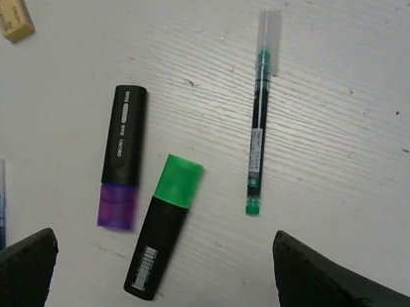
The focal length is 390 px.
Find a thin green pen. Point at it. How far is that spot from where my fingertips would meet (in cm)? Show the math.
Where the fingertips would meet: at (163, 239), depth ≈ 14.9 cm
Thin green pen: at (260, 111), depth ≈ 26.5 cm
Forward = object depth − fingertip depth = 26.5 − 14.9 = 11.6 cm
Right of the fingertips ≈ 6.1 cm
Down from the fingertips ≈ -7.4 cm
Distance = √(forward² + right² + down²) = √(11.6² + 6.1² + (-7.4)²) = 15.1 cm
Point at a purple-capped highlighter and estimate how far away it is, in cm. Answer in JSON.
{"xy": [122, 155], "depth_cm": 27.9}
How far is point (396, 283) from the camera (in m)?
0.25
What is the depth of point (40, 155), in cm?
31.0
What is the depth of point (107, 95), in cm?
29.7
